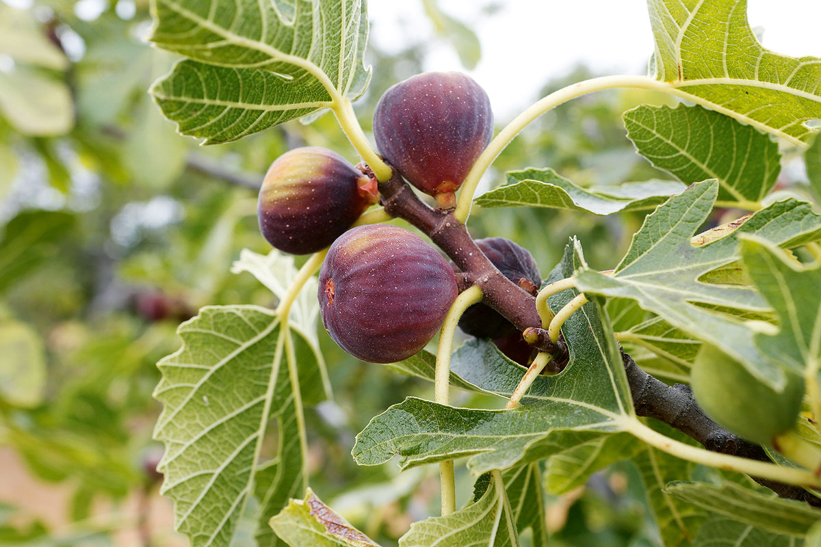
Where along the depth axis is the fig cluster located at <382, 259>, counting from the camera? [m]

Estimated at 0.263 m.

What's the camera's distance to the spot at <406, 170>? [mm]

Close to 291 mm.

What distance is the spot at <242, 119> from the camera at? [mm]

Roughly 266 mm.

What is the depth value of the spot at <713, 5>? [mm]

Maybe 279 mm.

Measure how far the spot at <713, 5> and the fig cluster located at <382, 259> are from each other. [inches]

Roughly 5.2 in.

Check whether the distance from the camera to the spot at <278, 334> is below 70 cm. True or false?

True.

